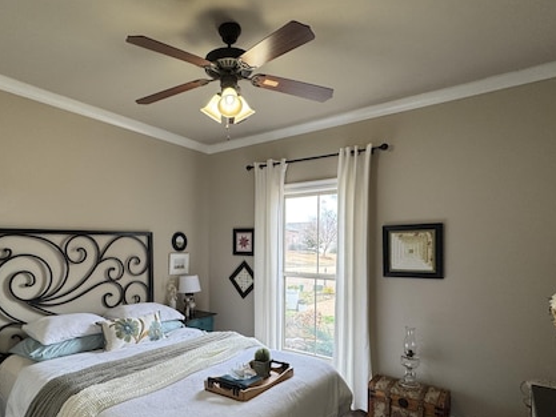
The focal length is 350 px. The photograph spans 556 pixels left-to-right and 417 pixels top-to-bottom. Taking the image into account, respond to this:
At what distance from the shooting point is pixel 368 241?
326cm

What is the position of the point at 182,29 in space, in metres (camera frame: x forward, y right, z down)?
(2.09, -0.57, -1.01)

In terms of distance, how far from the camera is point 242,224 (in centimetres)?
404

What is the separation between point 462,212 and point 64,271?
10.8 feet

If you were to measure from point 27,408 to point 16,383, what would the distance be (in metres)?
0.27

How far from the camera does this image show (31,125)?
2650mm

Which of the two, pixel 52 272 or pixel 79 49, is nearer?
pixel 79 49

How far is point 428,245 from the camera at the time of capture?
3041mm

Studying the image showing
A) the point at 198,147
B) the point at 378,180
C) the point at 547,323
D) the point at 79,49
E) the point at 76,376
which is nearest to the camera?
the point at 76,376

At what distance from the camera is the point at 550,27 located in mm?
2326

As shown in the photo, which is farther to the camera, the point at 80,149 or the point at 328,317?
the point at 328,317

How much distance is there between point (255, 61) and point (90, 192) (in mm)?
2069

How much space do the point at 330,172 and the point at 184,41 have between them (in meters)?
1.87

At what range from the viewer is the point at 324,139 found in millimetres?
3656

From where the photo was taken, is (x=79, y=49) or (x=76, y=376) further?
(x=79, y=49)

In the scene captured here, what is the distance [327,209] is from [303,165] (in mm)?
520

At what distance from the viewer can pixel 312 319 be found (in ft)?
11.8

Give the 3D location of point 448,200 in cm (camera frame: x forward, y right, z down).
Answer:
(303, 133, -3)

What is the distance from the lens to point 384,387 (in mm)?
2825

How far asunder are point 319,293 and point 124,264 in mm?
2010

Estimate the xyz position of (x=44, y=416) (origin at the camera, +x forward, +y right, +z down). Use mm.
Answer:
(1605, -1266, 1126)

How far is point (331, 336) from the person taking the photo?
11.4 feet

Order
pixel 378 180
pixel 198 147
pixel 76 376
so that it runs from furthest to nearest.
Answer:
1. pixel 198 147
2. pixel 378 180
3. pixel 76 376
